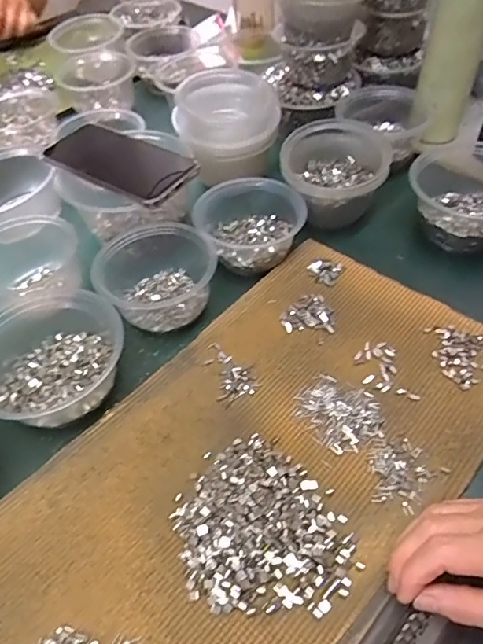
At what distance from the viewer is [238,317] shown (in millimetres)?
474

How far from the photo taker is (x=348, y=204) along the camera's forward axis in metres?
0.528

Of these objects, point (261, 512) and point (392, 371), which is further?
point (392, 371)

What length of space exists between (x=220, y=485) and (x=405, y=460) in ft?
0.470

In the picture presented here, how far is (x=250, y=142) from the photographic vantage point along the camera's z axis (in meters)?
0.581

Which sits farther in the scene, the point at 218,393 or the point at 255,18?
the point at 255,18

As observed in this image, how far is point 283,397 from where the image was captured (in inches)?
16.04

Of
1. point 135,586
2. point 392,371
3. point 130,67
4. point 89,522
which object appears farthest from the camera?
point 130,67

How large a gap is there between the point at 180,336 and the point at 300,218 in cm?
17.8

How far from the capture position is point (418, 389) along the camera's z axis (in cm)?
39.8

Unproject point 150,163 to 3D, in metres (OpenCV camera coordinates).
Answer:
(-0.118, -0.204, 0.655)

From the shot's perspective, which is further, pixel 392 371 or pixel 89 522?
pixel 392 371

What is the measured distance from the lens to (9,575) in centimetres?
32.9

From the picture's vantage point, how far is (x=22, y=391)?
0.419 metres

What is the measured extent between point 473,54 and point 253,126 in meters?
0.273

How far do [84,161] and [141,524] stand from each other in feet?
1.554

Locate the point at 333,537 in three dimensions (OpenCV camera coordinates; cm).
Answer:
(6.5, 15.3, 32.1)

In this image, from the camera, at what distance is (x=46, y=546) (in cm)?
34.1

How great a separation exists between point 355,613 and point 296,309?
0.271 metres

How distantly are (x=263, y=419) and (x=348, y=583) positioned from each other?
14.1 centimetres

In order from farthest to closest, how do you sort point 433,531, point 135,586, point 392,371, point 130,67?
point 130,67 > point 392,371 > point 135,586 > point 433,531

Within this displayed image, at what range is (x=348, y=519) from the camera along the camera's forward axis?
1.086ft

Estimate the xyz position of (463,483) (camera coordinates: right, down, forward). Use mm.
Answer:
(168, 122, 343)
